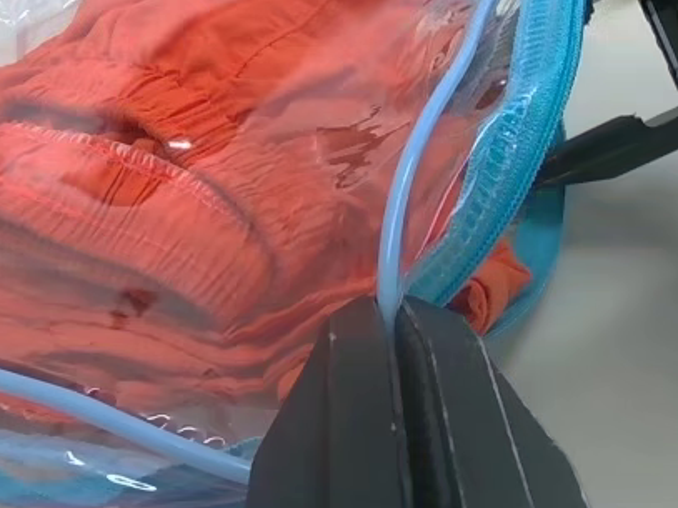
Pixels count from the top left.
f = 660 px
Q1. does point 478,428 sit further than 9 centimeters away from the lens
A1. No

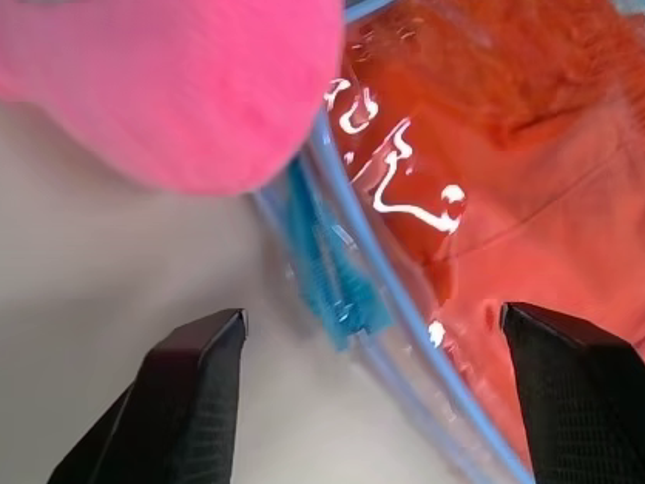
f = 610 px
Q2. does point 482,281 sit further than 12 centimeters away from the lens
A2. Yes

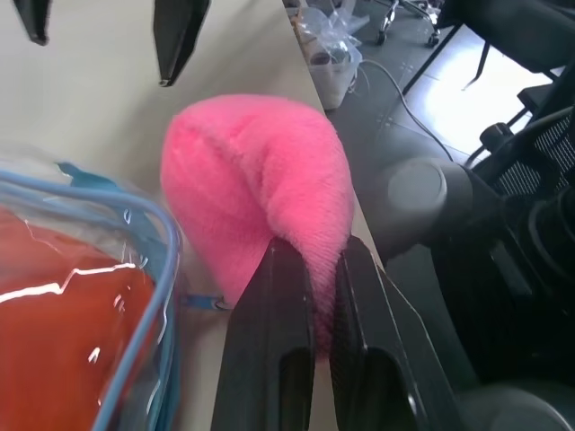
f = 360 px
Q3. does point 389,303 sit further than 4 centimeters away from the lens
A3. Yes

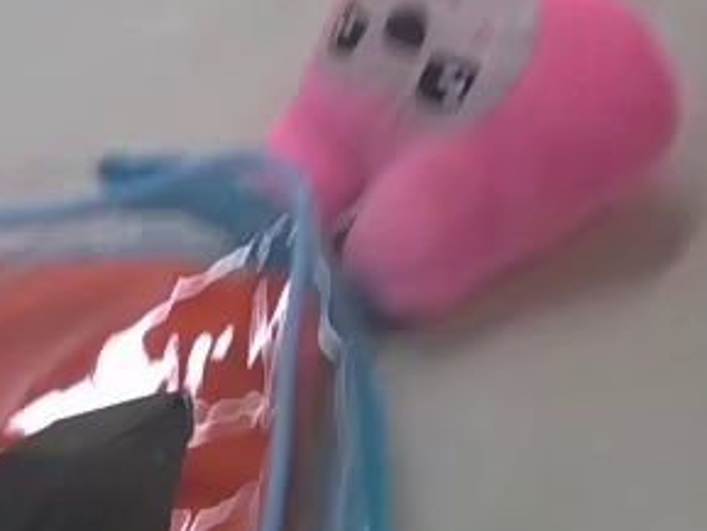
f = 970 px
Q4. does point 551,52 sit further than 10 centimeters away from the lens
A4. Yes

